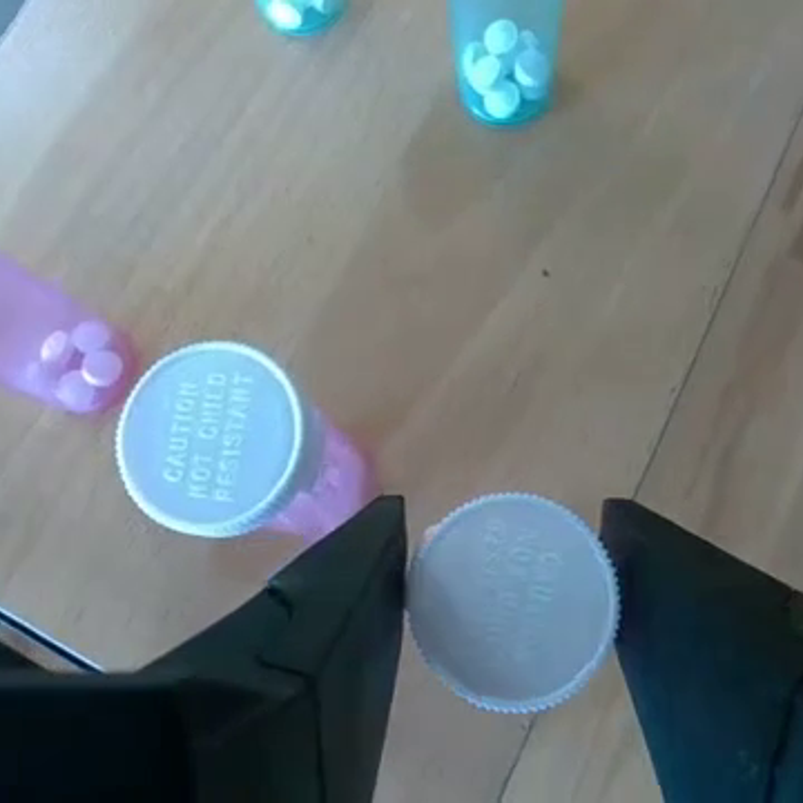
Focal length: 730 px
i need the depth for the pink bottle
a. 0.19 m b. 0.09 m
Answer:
b
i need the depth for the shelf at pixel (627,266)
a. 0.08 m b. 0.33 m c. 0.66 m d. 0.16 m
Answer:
d
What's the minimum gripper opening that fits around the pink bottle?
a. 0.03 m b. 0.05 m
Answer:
a
